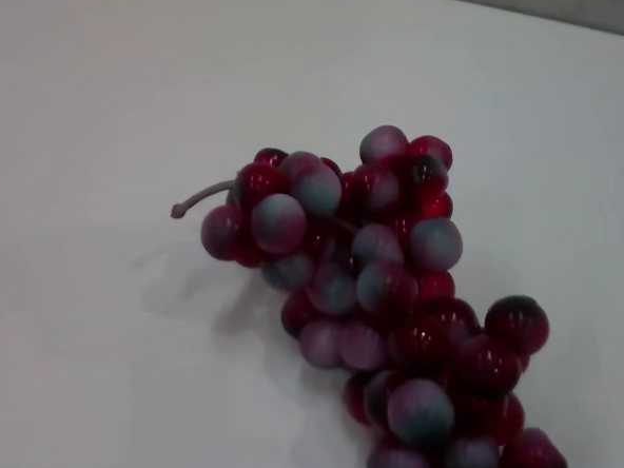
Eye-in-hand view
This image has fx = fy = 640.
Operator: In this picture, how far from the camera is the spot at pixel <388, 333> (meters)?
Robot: 0.188 m
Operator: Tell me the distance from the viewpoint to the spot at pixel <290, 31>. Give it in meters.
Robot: 0.394 m
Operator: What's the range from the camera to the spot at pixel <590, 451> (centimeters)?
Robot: 22.1 cm
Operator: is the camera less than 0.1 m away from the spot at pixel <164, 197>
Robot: no
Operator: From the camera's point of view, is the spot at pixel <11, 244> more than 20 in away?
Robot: no
